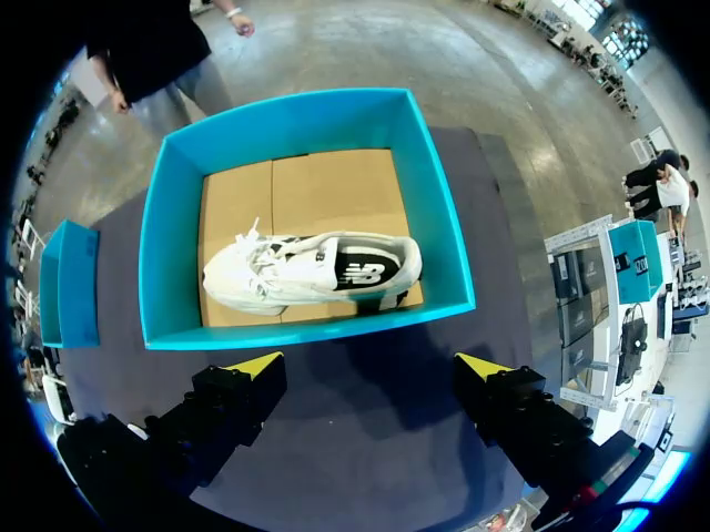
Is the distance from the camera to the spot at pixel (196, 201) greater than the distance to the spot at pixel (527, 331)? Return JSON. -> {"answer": false}
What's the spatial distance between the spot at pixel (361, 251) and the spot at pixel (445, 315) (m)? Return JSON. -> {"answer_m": 0.124}
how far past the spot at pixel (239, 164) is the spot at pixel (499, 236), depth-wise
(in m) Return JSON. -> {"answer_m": 0.051}
